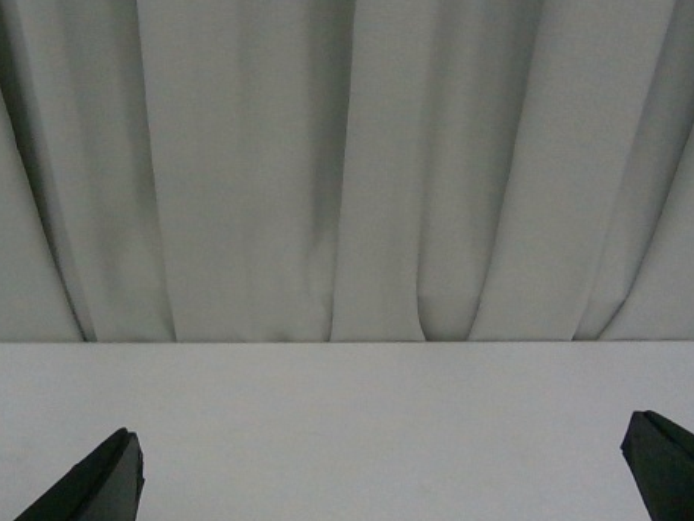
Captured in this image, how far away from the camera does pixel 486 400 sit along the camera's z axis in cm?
50.1

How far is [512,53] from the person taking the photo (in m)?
0.429

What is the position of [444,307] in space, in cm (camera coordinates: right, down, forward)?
(8.5, 4.2, 53.6)

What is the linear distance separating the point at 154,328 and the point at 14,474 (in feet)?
0.572

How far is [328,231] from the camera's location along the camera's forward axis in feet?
1.617

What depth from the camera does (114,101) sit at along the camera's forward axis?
17.03 inches

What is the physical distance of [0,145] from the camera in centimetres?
43.4

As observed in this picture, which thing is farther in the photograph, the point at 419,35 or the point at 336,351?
the point at 336,351

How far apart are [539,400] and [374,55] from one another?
0.998ft

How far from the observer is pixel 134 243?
1.632ft

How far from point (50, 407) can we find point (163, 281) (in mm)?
138

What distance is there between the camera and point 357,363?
1.769ft

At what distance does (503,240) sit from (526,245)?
0.062 ft

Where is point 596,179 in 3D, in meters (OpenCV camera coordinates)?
(0.181, -0.058, 0.455)

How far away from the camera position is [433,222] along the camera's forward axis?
1.587 feet

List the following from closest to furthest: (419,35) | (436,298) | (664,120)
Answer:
1. (419,35)
2. (664,120)
3. (436,298)

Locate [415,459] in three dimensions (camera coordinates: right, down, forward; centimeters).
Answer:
(5.0, 14.6, 43.9)

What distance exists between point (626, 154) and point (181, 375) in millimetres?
390

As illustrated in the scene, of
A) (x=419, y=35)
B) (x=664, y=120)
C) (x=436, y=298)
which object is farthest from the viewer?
(x=436, y=298)

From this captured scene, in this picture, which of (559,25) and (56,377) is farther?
(56,377)

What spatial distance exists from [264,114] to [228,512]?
27.4 cm

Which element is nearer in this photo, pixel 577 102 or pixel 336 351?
pixel 577 102

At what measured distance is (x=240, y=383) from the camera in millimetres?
507
